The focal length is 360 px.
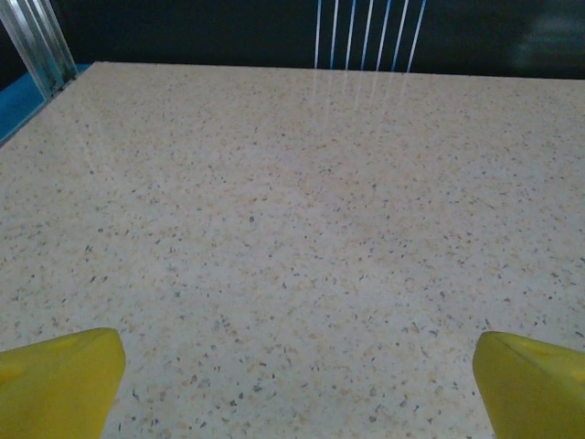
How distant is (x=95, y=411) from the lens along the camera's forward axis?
0.08 m

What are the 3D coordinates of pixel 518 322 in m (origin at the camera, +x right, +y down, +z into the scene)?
(0.122, 0.056, 0.190)

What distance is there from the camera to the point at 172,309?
19.3cm

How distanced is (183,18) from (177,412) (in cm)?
40.8

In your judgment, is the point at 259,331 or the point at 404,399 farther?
the point at 259,331

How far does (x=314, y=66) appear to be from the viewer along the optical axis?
43.0 cm

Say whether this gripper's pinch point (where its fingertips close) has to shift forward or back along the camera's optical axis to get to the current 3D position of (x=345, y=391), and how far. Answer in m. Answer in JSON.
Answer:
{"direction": "forward", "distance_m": 0.071}

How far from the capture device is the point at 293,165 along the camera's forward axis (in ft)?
0.94

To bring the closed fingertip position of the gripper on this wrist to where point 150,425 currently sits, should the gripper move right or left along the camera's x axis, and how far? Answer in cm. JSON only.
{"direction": "left", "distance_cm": 6.3}

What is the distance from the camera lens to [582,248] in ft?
0.74

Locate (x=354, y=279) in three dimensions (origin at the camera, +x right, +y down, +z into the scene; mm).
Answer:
(36, 35, 208)

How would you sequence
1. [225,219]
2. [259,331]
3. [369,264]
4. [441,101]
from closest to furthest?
[259,331] < [369,264] < [225,219] < [441,101]

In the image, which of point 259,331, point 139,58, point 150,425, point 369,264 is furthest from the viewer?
point 139,58

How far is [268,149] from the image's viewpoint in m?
0.30

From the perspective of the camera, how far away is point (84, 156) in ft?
0.96

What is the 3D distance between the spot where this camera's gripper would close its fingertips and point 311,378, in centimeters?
8.6

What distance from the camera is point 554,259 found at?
22.0 centimetres

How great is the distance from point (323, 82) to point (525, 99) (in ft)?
0.70

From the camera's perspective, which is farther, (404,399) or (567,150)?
(567,150)

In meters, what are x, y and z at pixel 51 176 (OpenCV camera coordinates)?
(-0.188, -0.034, 0.275)

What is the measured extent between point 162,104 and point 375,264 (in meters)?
0.27

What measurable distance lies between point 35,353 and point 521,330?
0.690 ft

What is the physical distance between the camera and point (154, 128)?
0.33m

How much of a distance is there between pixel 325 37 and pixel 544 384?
0.42 m

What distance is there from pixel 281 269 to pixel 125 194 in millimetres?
134

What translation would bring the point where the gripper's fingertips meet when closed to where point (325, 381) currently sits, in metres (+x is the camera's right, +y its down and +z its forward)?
(0.015, 0.043, 0.074)

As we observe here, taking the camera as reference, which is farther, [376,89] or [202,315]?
[376,89]
